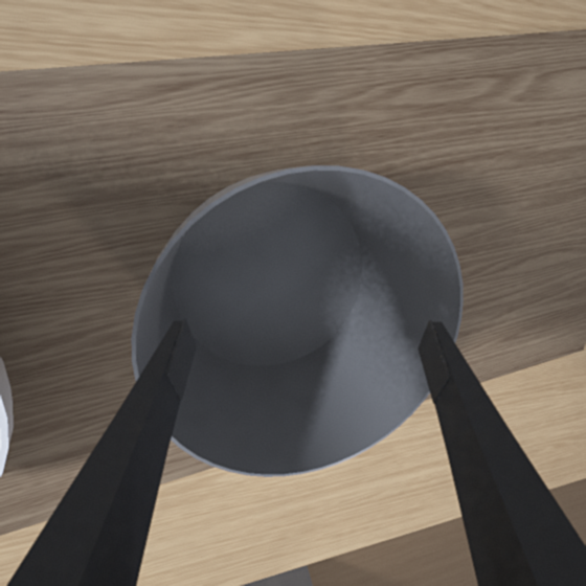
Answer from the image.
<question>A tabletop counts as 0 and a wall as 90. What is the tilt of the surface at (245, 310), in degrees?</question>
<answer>0</answer>
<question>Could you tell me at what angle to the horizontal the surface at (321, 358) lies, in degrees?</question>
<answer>81</answer>
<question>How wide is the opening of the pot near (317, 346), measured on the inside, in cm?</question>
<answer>15.8</answer>
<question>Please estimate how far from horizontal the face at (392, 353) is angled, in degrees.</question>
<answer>84</answer>
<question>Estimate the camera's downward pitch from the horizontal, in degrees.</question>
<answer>63</answer>
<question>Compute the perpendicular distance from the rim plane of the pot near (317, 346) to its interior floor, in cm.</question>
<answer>9.1</answer>
